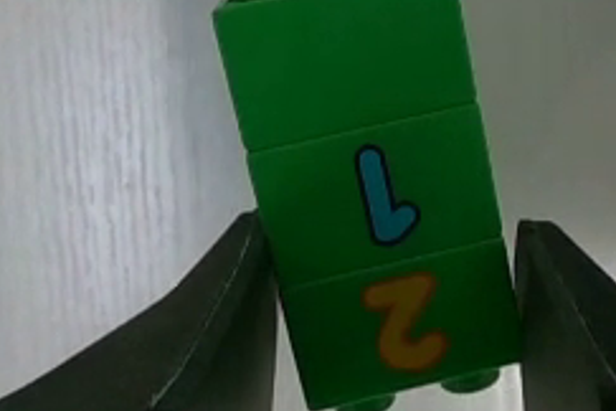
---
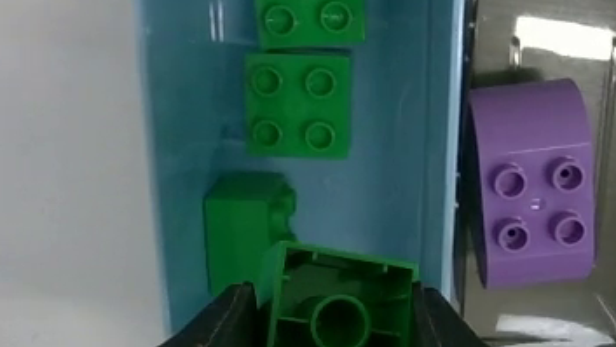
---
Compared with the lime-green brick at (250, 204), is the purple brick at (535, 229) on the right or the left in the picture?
right
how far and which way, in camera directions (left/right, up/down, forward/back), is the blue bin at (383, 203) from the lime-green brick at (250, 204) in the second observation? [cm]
4.1 right, then 0.1 up, then 3.0 forward
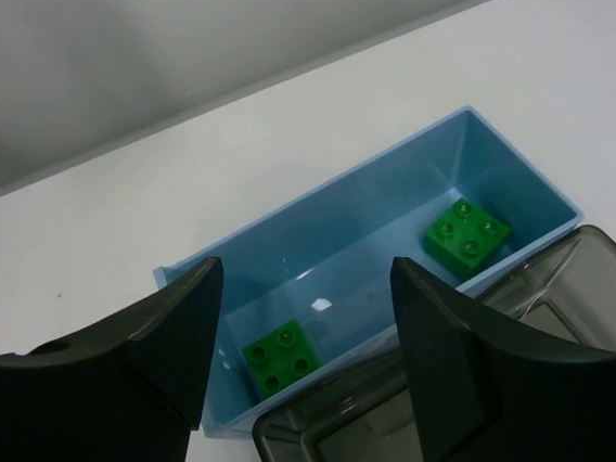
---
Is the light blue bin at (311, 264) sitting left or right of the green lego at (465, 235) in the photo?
left
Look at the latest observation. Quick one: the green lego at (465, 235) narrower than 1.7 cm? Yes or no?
no
